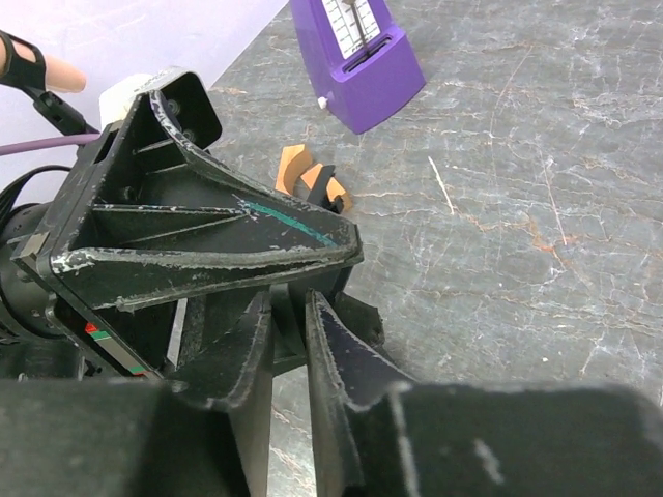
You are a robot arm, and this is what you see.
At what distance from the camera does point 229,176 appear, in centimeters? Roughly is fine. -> I'd say 15 cm.
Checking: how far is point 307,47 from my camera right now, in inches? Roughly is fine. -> 18 in or so.
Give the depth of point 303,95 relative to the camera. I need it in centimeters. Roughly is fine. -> Depth: 54 cm.
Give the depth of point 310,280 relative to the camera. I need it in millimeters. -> It's roughly 159 mm from the lens.
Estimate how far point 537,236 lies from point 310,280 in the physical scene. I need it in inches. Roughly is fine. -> Somewhere around 11 in.
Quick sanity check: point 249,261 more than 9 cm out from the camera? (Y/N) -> Y
